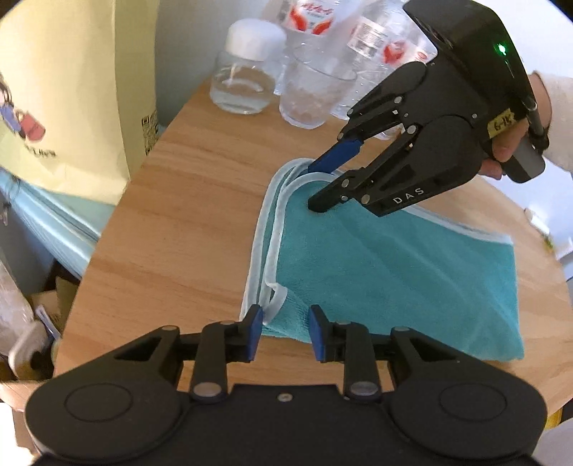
[INFO] farther-by the spot at x=284, y=69 vs the spot at x=368, y=349: 16 centimeters
[INFO] further back: the spot at x=189, y=344 or the spot at x=63, y=207: The spot at x=63, y=207
[INFO] 3D distance between the spot at x=63, y=207 and the spot at x=356, y=270: 36 centimeters
